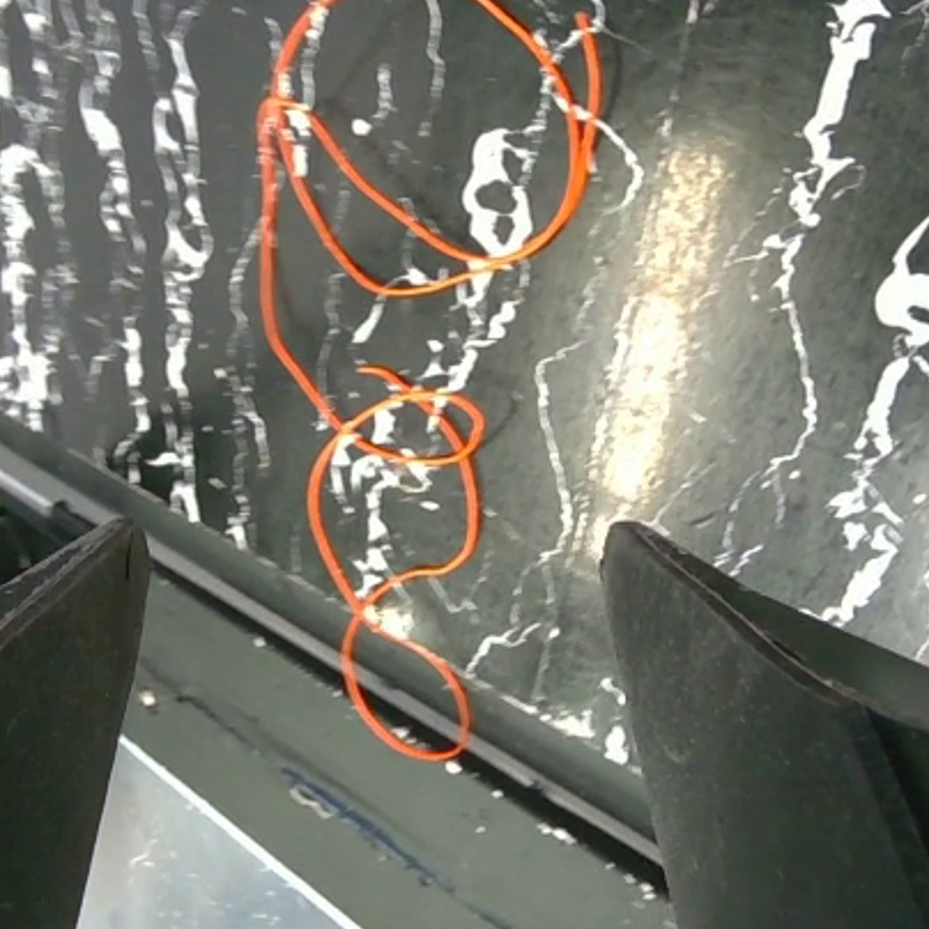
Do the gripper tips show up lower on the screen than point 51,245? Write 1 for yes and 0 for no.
1

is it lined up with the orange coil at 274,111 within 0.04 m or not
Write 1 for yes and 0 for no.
0

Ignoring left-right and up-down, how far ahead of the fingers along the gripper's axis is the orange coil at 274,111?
23.5 cm

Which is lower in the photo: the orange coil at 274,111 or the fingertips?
the fingertips

